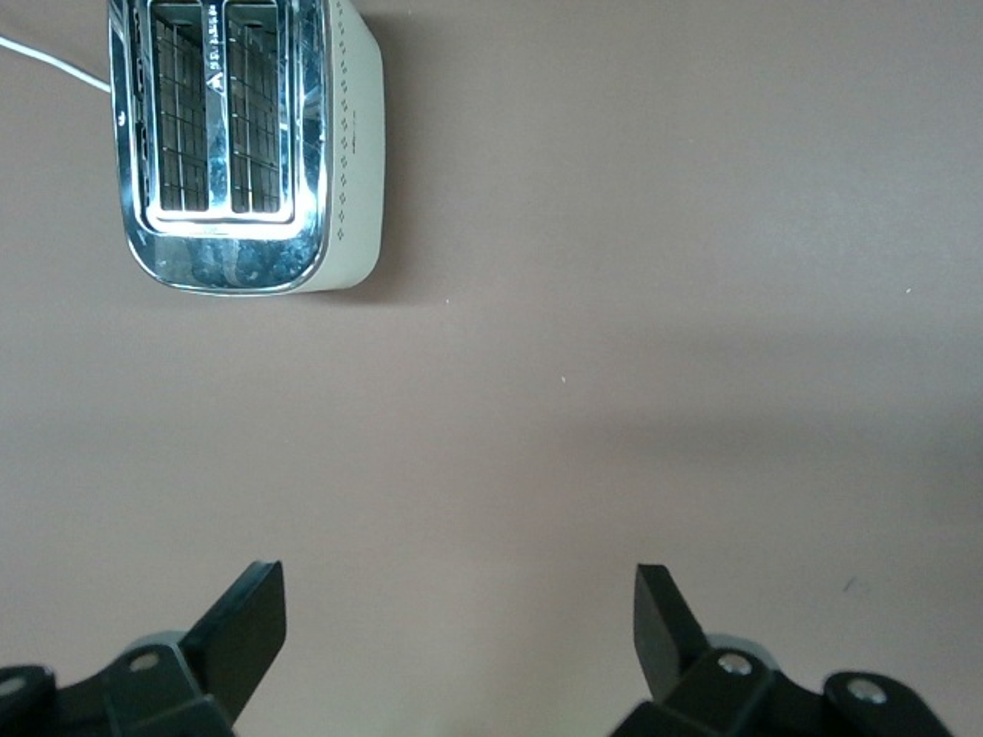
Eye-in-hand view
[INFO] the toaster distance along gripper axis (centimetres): 29.5
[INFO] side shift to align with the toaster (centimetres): left 17.2
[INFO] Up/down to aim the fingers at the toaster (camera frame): up
